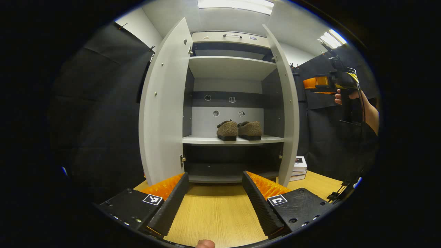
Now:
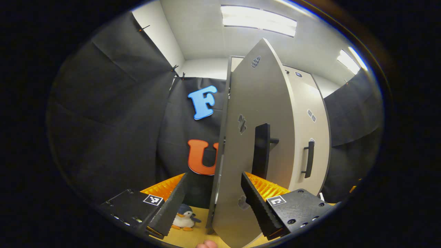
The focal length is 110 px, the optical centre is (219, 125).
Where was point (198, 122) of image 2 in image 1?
hidden
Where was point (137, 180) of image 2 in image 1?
[127, 149]
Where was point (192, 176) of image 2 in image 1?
hidden
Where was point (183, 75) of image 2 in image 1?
hidden
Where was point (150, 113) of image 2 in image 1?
[132, 87]
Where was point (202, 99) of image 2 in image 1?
hidden
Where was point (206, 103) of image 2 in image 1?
hidden
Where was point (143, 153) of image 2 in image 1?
[128, 121]
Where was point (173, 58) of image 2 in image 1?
[150, 40]
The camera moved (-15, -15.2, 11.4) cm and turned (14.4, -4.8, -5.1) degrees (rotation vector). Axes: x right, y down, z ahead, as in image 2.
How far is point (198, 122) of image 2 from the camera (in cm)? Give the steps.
Match in image 1: hidden, so can't triangulate
Depth by eye ≈ 101.0 cm
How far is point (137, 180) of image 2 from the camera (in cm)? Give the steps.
Match in image 1: (127, 149)
Lens distortion: too large to triangulate
Depth by eye ≈ 51.8 cm
